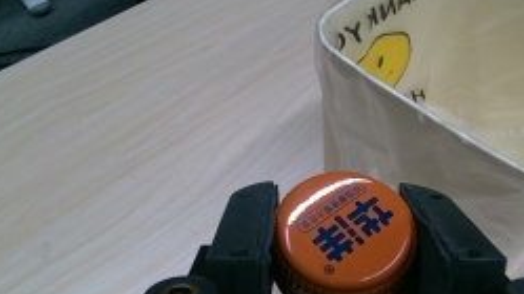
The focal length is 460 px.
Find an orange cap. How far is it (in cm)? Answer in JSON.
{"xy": [346, 236], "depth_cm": 8.9}
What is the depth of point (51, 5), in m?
1.531
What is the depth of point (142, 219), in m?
0.347
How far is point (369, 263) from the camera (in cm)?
8.5
